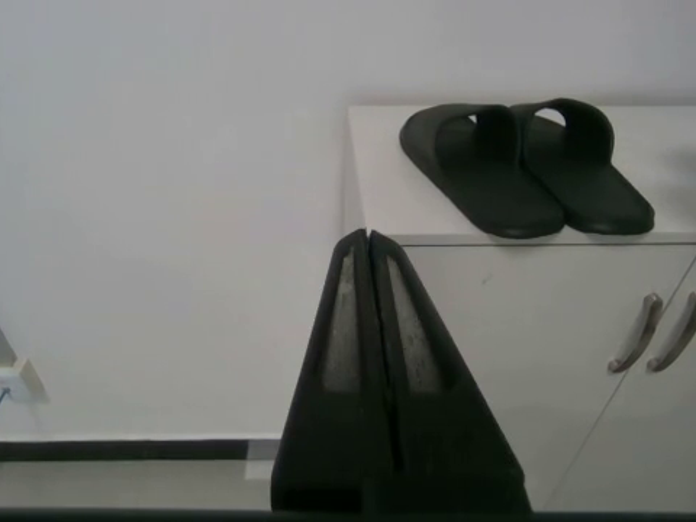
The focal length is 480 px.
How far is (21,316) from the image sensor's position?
61.6 cm

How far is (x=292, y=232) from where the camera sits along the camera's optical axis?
1.868ft

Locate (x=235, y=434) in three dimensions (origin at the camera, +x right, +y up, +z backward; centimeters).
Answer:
(-19.4, -29.7, -79.9)

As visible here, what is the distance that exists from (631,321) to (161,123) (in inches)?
18.17

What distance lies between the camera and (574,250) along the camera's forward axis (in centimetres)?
30.9

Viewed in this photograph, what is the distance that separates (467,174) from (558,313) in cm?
11.9

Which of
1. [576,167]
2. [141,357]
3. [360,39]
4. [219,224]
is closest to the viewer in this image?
[576,167]

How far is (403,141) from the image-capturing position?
38.2cm

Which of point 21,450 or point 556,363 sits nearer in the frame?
point 556,363

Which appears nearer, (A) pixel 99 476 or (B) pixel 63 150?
(B) pixel 63 150

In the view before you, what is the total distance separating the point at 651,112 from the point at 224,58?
448mm

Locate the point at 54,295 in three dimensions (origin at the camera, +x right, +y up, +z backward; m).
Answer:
(-0.384, -0.044, -0.598)

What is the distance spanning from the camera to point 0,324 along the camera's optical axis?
24.42 inches

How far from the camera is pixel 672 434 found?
45.5 cm

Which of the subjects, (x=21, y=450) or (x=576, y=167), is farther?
(x=21, y=450)

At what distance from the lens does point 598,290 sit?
33.3 centimetres

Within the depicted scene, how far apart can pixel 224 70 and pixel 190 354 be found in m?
0.404

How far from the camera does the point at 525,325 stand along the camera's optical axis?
1.138 feet

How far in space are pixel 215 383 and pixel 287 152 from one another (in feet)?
1.290

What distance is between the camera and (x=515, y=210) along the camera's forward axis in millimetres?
299

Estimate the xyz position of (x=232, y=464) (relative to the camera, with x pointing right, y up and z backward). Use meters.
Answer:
(-0.206, -0.361, -0.825)

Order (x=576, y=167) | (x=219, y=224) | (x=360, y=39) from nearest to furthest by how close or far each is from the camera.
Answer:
(x=576, y=167) < (x=360, y=39) < (x=219, y=224)

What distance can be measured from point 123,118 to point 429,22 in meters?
0.319
